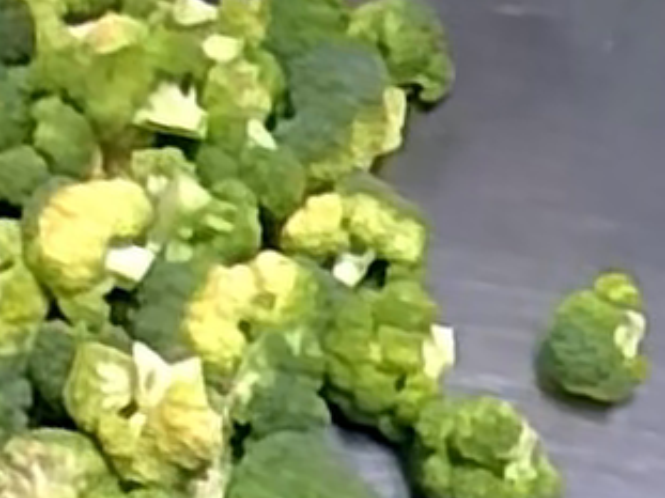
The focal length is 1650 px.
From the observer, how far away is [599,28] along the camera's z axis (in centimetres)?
81.2

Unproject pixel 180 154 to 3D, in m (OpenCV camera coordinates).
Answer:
(-0.060, -0.037, 0.659)

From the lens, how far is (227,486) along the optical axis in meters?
0.578

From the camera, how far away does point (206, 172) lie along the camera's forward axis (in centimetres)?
66.3

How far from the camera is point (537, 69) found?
792 mm

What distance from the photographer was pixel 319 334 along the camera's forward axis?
627 millimetres

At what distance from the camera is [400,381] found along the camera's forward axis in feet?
2.000

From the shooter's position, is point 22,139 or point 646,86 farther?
point 646,86

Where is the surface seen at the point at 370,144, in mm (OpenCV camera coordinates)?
(16, -43, 694)

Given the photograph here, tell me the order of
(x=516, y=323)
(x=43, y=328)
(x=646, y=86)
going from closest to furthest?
1. (x=43, y=328)
2. (x=516, y=323)
3. (x=646, y=86)

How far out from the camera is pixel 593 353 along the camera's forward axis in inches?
24.82

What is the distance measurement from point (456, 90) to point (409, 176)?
0.053 meters

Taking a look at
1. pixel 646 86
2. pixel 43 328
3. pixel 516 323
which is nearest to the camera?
pixel 43 328

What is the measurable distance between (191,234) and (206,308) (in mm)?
47

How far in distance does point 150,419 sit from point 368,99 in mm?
203

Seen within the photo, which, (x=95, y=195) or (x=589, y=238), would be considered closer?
(x=95, y=195)

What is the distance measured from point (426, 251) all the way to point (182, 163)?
10.7cm

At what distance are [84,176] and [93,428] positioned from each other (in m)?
0.115

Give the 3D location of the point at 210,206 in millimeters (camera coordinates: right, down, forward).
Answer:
(-47, -16, 644)

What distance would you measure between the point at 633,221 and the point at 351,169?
0.432 feet

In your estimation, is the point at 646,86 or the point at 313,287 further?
the point at 646,86

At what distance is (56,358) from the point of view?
0.594 m

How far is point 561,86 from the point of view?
30.91 inches
